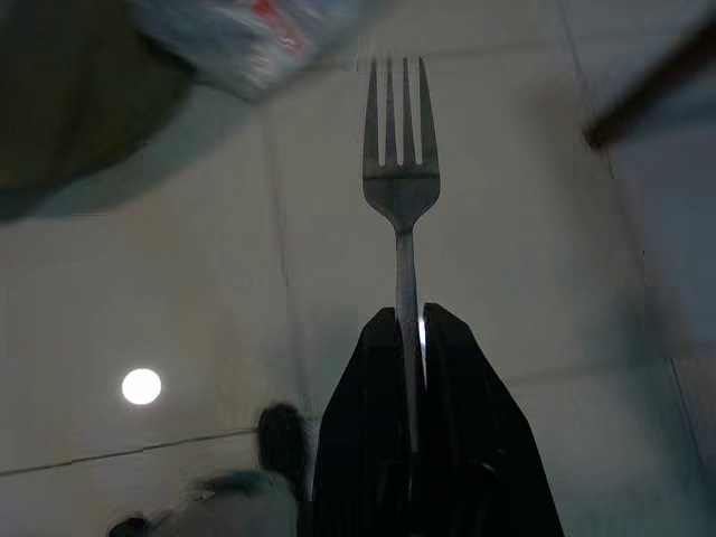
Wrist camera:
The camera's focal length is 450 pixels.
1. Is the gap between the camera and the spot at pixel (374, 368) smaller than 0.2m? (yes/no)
yes
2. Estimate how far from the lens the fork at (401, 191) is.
around 0.134m
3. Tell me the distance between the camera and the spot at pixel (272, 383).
around 0.688m
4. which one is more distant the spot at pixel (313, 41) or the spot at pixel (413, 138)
the spot at pixel (313, 41)
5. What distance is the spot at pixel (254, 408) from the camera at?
around 0.675m
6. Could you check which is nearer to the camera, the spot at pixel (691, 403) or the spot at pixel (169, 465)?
the spot at pixel (169, 465)
